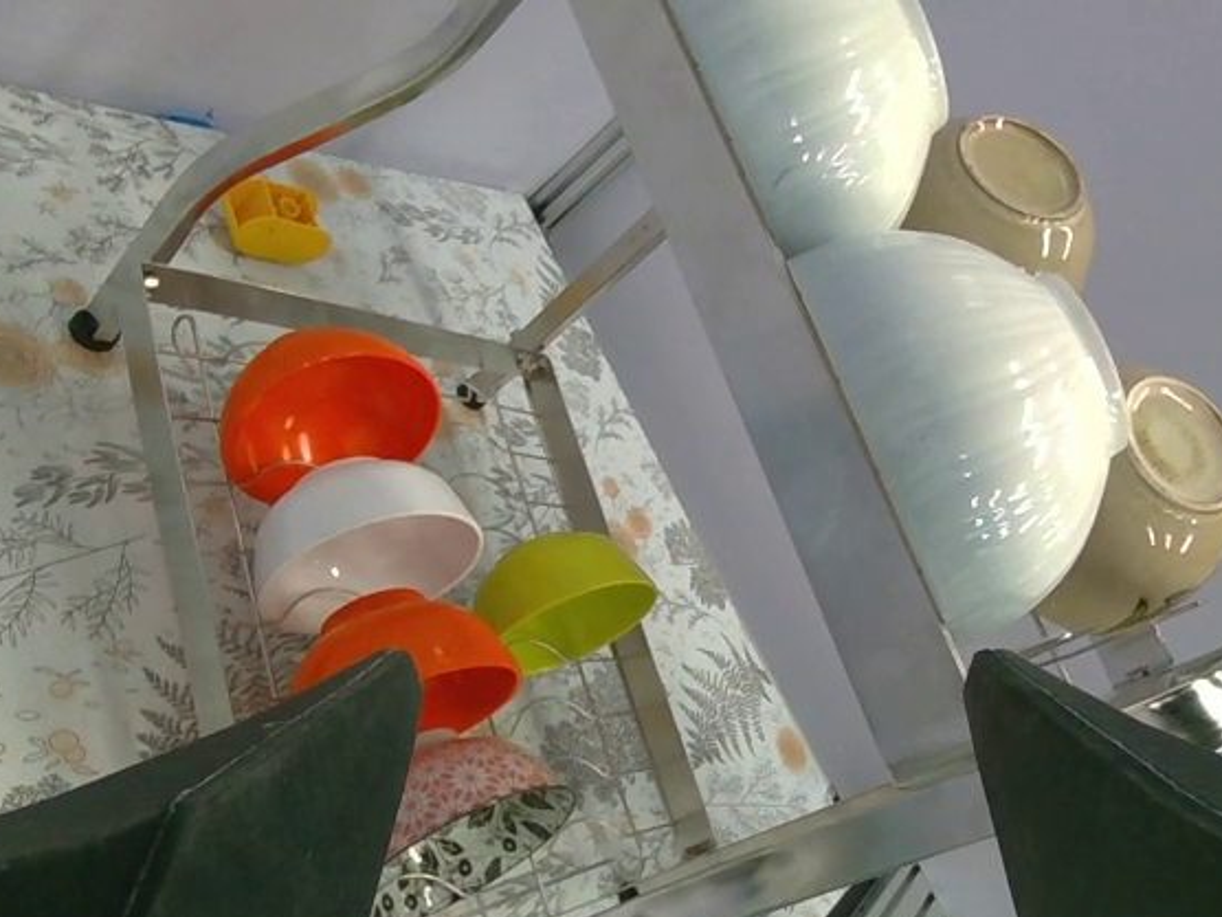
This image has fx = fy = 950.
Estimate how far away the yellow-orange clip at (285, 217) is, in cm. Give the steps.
Real size ≈ 5.9 cm
Endpoints: (230, 237), (317, 207)
Size in the image = √((317 - 230)² + (237 - 207)²) = 92 px
Distance from the camera = focal length · real size / size in the image = 950 · 5.9 / 92 = 60.9 cm
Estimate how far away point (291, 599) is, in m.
0.444
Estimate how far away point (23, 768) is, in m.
0.394
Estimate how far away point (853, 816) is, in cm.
29.4
